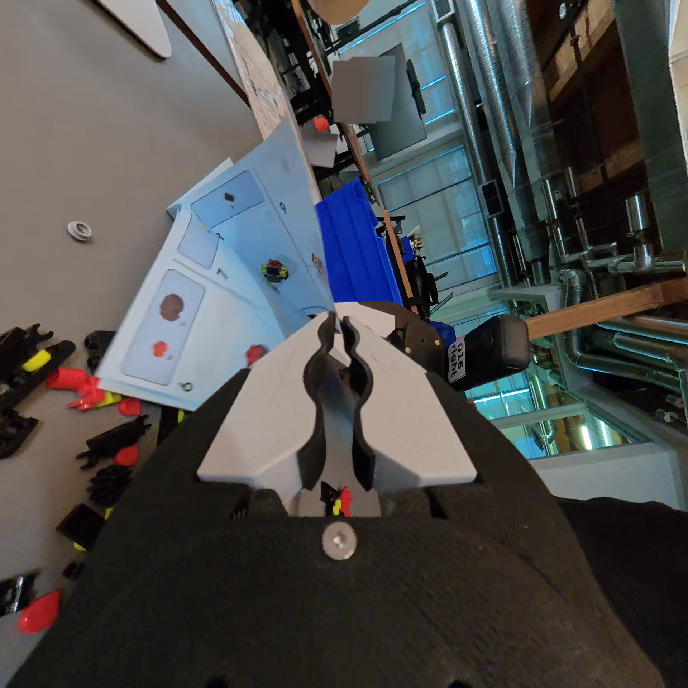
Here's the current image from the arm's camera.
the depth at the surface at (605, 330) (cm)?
Around 329.2 centimetres

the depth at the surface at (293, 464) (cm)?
Around 6.8 centimetres

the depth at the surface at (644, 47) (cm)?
Around 183.2 centimetres

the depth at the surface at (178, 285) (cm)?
Around 15.5 centimetres

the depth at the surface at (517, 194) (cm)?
Around 457.0 centimetres

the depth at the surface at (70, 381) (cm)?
Around 10.3 centimetres

